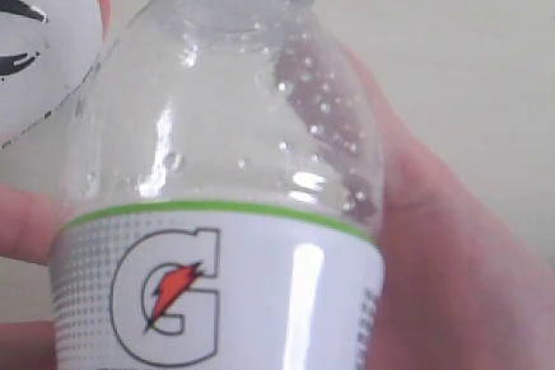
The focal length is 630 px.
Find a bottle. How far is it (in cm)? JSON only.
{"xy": [219, 267], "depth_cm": 9.5}
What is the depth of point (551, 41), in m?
0.304
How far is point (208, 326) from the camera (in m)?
0.094
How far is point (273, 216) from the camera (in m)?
0.097
